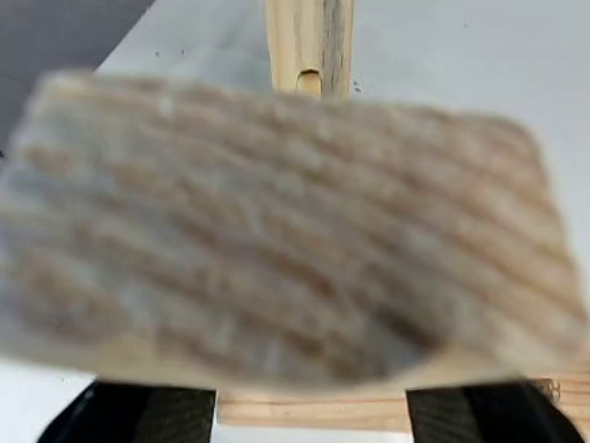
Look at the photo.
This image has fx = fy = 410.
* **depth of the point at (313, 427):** 22.3 centimetres.
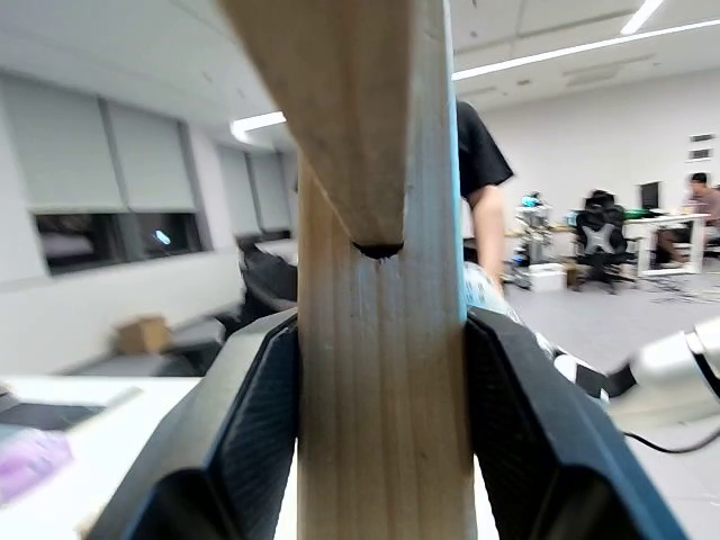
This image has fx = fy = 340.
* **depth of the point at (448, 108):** 8.5 centimetres.
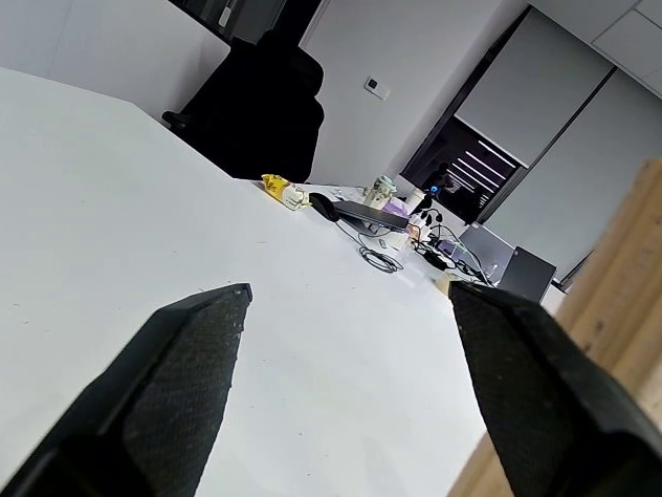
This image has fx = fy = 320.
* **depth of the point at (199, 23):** 129.7 centimetres.
